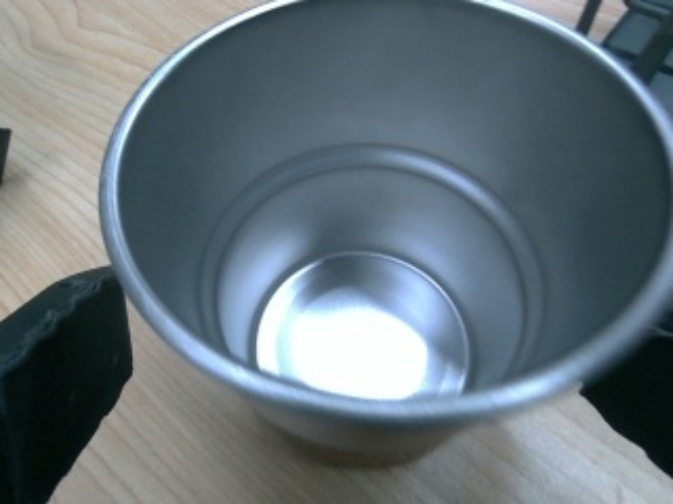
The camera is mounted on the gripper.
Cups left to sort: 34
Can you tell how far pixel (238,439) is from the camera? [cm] 12.1 cm.
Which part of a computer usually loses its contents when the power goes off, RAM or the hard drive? RAM
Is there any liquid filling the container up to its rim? No, it looks empty.
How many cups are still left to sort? 34 cups
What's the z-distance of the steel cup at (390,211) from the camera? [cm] 12.0 cm.
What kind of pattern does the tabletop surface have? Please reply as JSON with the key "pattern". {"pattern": "wood grain"}
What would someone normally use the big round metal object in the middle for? It is normally used for holding drinks.
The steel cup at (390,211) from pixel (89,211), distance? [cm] 11.5 cm.
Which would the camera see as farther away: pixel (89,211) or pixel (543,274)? Pixel (89,211).
